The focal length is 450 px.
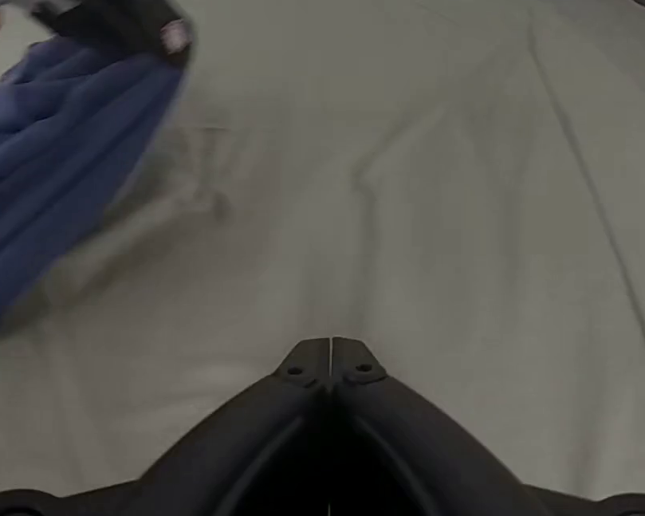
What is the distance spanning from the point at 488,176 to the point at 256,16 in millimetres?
419

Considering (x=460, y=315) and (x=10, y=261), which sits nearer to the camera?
(x=10, y=261)

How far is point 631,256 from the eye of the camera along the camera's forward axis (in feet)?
1.02

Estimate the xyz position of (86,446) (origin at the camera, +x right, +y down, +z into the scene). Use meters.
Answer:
(-0.125, 0.107, 0.216)

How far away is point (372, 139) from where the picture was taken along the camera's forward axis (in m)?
0.39

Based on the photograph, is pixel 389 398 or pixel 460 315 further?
pixel 460 315

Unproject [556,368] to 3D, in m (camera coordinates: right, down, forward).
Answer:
(0.142, 0.075, 0.256)

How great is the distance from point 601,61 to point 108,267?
0.67 metres

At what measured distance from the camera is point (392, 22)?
22.71 inches

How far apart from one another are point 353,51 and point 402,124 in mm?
161

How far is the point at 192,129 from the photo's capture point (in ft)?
1.28

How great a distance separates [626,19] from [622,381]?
31.31 inches

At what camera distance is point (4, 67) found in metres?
0.46

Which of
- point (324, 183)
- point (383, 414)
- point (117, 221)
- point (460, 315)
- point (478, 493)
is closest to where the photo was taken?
point (478, 493)

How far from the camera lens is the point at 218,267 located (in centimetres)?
29.8

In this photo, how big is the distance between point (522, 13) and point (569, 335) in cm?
62.7

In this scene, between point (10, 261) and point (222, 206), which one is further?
point (222, 206)

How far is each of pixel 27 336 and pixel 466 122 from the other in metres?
0.41

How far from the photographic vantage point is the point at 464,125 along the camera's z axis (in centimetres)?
41.3

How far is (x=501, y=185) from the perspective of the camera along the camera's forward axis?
0.36m

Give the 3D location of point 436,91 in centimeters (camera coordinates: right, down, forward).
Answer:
(12.4, -17.6, 45.2)

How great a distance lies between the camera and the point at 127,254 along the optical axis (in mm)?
298

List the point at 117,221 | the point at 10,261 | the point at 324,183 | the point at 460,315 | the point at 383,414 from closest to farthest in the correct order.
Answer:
1. the point at 383,414
2. the point at 10,261
3. the point at 460,315
4. the point at 117,221
5. the point at 324,183
